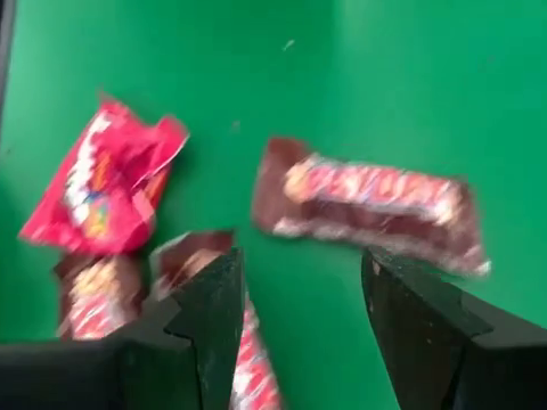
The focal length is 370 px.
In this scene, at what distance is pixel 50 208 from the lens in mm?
168

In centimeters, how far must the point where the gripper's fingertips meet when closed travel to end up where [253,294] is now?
5.9

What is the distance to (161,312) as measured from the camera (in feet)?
0.218

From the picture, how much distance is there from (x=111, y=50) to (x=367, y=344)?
0.197m

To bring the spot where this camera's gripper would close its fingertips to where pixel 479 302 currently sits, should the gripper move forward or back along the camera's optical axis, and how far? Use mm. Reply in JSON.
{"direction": "back", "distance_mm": 38}

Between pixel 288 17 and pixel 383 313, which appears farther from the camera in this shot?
pixel 288 17

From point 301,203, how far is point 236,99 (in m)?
0.068

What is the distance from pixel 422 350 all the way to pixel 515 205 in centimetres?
12.2

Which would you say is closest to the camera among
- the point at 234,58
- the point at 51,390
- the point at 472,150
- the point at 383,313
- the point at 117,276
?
the point at 51,390

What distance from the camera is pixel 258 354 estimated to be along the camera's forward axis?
13.9 cm

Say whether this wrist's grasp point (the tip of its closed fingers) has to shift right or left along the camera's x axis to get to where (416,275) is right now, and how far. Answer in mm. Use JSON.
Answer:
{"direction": "right", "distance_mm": 24}

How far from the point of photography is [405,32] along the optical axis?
191 mm

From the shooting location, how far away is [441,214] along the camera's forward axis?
0.147 m

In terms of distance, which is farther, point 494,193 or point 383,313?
point 494,193

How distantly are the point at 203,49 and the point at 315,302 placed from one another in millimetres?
141

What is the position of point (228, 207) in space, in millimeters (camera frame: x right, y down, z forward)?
(-21, 1, 173)

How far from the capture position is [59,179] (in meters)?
0.171

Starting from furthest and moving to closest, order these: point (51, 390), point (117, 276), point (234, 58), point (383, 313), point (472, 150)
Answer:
point (234, 58) > point (472, 150) > point (117, 276) > point (383, 313) > point (51, 390)

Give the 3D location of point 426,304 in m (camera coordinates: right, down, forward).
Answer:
(0.029, 0.019, 0.072)

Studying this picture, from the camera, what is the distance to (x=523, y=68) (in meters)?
0.181

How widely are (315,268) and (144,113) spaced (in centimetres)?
11.6

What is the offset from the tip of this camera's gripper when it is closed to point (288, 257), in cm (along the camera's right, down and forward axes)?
(-0.1, 0.5, 5.5)

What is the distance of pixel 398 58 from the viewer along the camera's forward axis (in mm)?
187

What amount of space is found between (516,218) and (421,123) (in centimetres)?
5.9

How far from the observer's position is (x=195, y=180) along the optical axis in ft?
0.582

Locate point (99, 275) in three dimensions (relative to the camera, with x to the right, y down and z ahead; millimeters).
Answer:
(-71, 29, 149)

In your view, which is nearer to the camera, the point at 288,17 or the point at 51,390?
the point at 51,390
